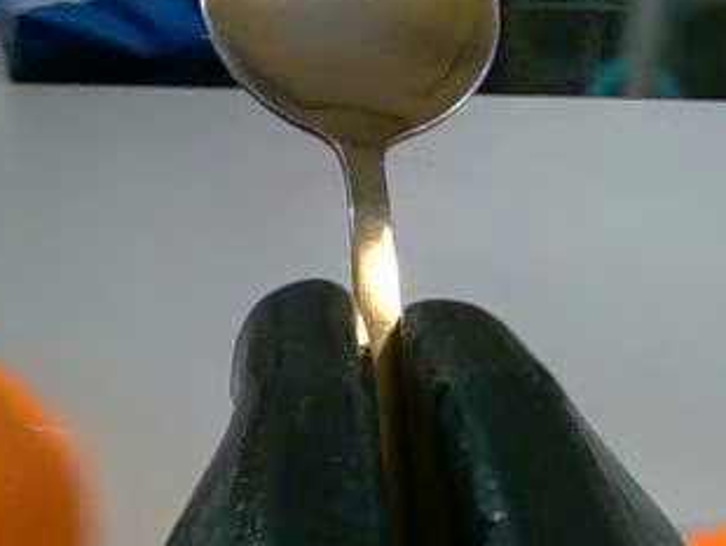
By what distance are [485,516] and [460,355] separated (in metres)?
0.019

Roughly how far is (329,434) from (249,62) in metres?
0.074

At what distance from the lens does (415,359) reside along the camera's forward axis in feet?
0.279

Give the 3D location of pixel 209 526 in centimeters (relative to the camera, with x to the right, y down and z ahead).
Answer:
(-1.1, 1.7, 6.5)

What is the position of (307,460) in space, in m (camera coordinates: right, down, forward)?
(-0.004, 0.013, 0.066)

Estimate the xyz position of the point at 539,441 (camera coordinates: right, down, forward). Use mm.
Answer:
(13, 12, 69)

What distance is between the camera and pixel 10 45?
0.741 m

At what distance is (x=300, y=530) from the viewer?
0.061 meters

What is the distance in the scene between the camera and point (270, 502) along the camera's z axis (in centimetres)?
6.3

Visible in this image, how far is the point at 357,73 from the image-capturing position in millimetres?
130

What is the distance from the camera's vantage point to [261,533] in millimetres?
61

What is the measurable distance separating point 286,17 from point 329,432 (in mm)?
76

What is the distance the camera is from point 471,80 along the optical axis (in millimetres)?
133

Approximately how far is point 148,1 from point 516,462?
29.35 inches

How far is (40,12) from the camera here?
733 mm

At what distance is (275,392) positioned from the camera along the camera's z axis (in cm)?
7.5
